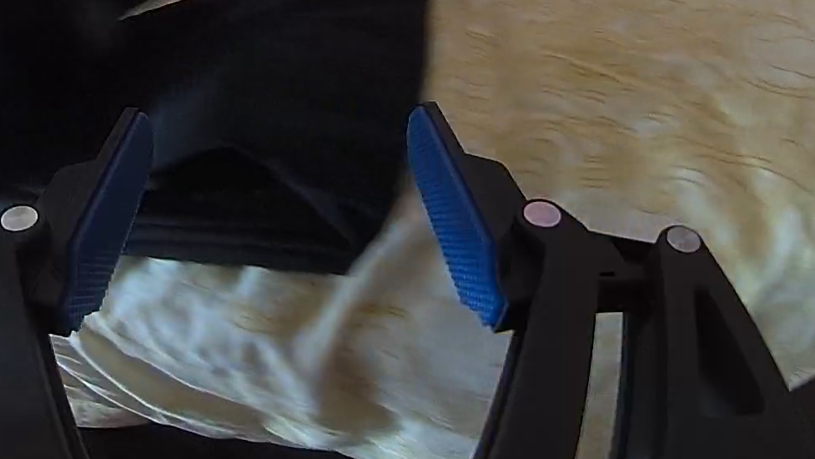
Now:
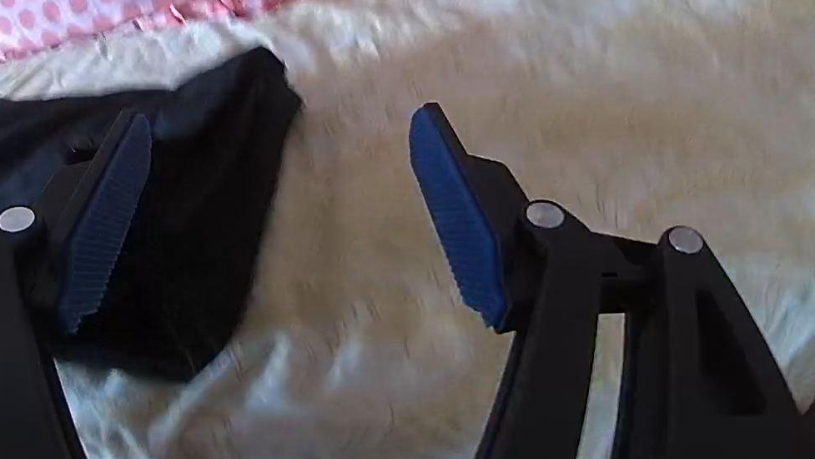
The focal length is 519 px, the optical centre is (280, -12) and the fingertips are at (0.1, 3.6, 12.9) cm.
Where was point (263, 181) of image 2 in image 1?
[409, 34]
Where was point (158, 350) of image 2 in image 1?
[307, 231]
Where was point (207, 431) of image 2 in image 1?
[375, 330]
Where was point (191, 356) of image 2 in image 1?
[350, 233]
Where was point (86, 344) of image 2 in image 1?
[207, 243]
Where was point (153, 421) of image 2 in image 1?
[303, 325]
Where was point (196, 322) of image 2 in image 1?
[346, 194]
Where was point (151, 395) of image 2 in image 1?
[300, 290]
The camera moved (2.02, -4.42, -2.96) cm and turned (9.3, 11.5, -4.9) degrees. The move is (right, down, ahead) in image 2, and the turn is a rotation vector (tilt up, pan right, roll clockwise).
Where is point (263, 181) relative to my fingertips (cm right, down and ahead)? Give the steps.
In image 1: (409, 34)
Lens distortion: too large to triangulate
Depth ≈ 24.7 cm
Right of the camera ≈ -0.9 cm
Down from the camera ≈ 9.7 cm
From the fingertips = (right, down, depth) − fingertips = (-0.9, 9.7, 24.7) − (0.1, 3.6, 12.9) = (-1.0, 6.1, 11.8) cm
Between the fingers? no
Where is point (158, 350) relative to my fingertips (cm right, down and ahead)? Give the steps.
In image 1: (307, 231)
Lens distortion: too large to triangulate
Depth ≈ 14.9 cm
Right of the camera ≈ -4.4 cm
Down from the camera ≈ 13.0 cm
From the fingertips = (right, down, depth) − fingertips = (-4.4, 13.0, 14.9) − (0.1, 3.6, 12.9) = (-4.5, 9.4, 2.0) cm
Between the fingers? no
